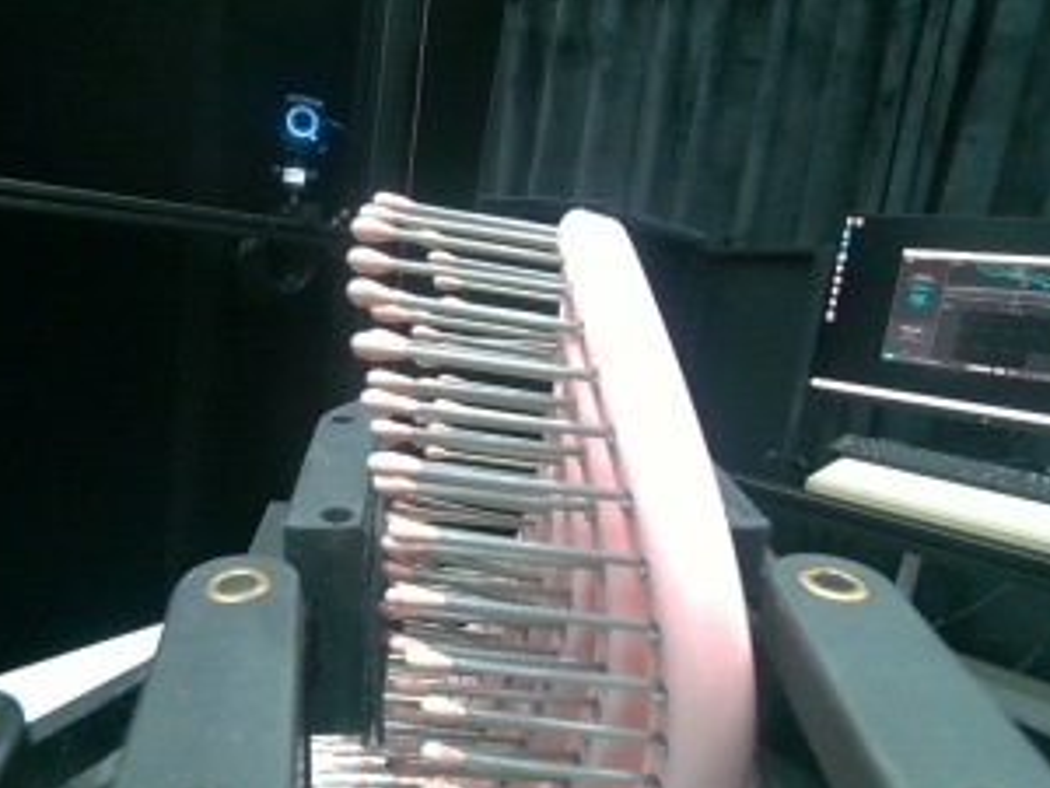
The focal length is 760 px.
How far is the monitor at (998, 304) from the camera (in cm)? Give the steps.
True size ~ 34.1 cm
Edge pixels: (990, 417), (1004, 221)
Apparent size = sqrt((1004 - 990)**2 + (417 - 221)**2) = 196 px
Distance = focal length * true size / apparent size = 760 * 34.1 / 196 = 132.2 cm
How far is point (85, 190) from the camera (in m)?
1.137
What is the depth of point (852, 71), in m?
1.786
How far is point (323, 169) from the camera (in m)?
1.464
